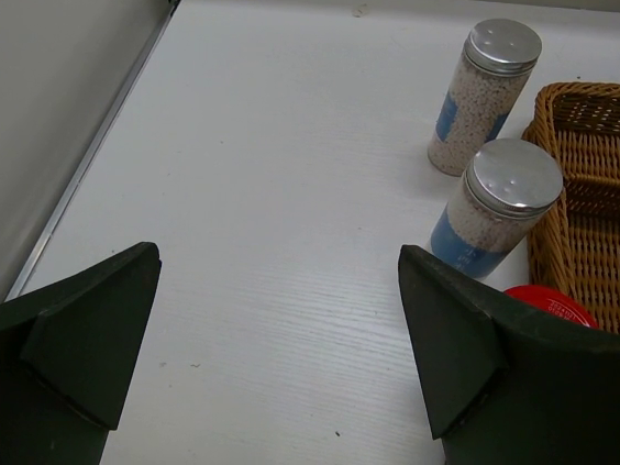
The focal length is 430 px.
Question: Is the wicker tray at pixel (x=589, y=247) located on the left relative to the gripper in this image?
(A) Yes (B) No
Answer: (B)

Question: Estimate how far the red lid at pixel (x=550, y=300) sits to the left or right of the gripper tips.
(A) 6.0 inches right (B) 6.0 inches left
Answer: (A)

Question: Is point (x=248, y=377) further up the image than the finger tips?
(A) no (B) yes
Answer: (A)

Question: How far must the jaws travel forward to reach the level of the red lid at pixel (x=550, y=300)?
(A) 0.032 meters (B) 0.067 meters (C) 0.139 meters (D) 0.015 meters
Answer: (A)

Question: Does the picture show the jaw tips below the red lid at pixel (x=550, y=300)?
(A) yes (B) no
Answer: (B)

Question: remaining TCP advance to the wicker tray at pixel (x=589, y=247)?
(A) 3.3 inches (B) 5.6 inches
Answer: (B)

